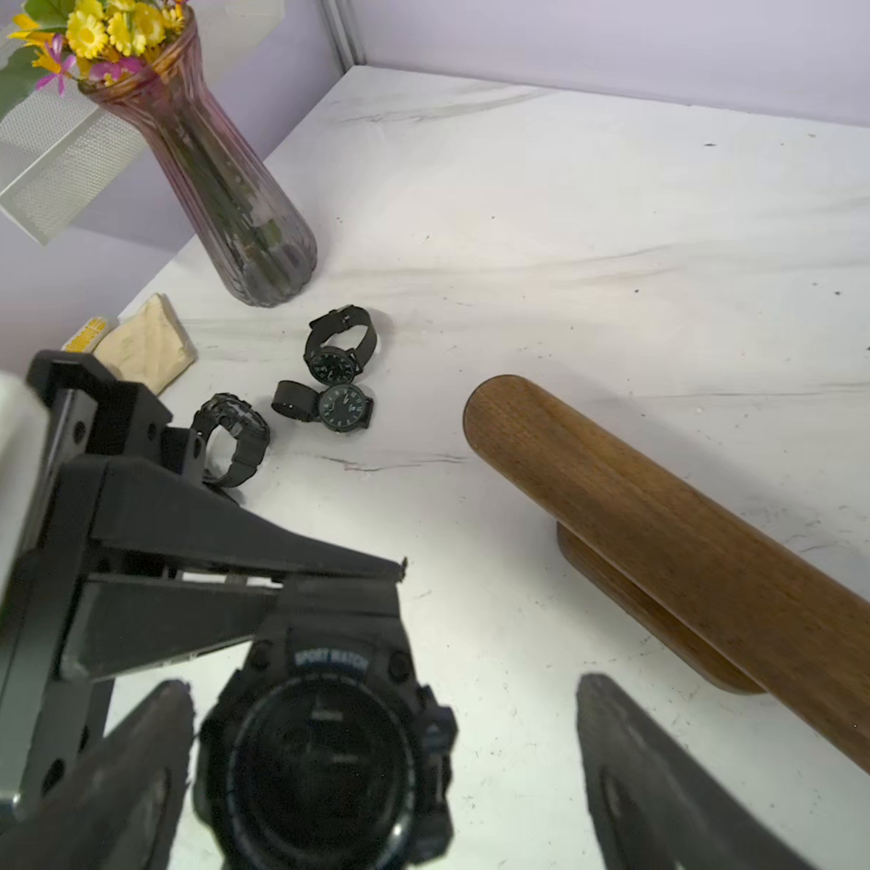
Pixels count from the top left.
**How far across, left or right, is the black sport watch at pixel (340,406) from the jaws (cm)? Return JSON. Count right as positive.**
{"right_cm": -3.4}

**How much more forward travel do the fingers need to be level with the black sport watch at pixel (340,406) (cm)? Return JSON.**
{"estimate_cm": 30.3}

